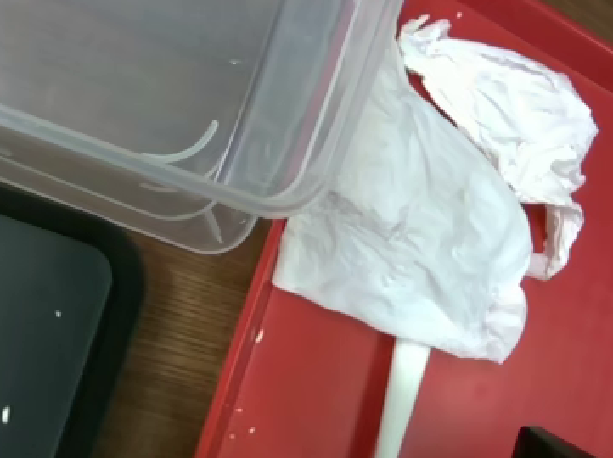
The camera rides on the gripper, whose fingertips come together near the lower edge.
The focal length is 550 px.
For alignment with the red tray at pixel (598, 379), is a rightward move of the end effector required? Answer yes or no.
yes
distance camera the red tray
(in cm)
32.8
